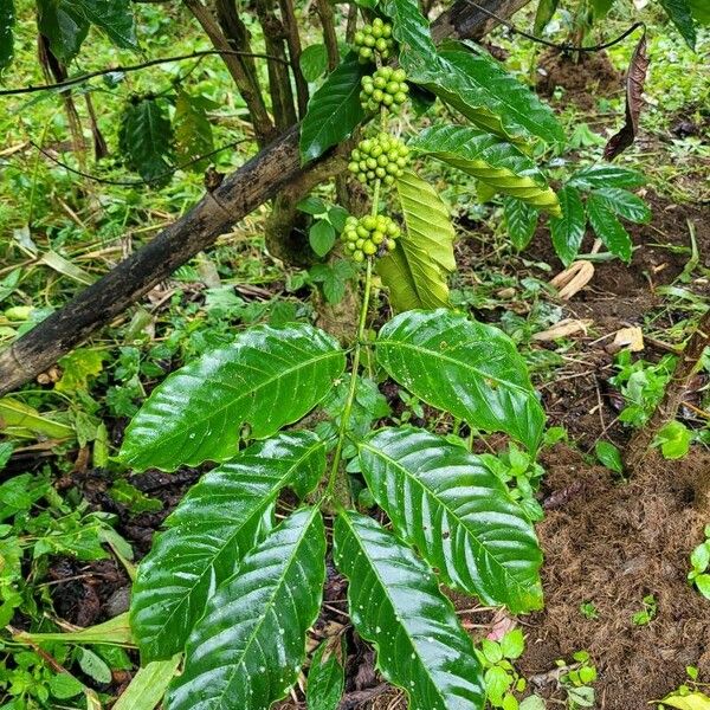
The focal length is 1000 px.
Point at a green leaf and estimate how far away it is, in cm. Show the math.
Pixel: (214, 535)
Edge pixels: (136, 639), (299, 431)
Size in the image = sqrt((299 - 136)^2 + (639 - 431)^2) = 264 px
Real size ≈ 22.6 cm
Depth = focal length * real size / size in the image = 1000 * 22.6 / 264 = 85.6 cm
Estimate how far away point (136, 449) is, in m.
0.854
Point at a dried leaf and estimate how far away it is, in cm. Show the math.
Pixel: (631, 102)
Edge pixels: (612, 159), (645, 32)
Size in the image = sqrt((645 - 612)^2 + (159 - 32)^2) = 131 px
Real size ≈ 14.6 cm
Depth = focal length * real size / size in the image = 1000 * 14.6 / 131 = 111.5 cm
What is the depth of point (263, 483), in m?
0.873
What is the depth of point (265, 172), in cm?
118.2
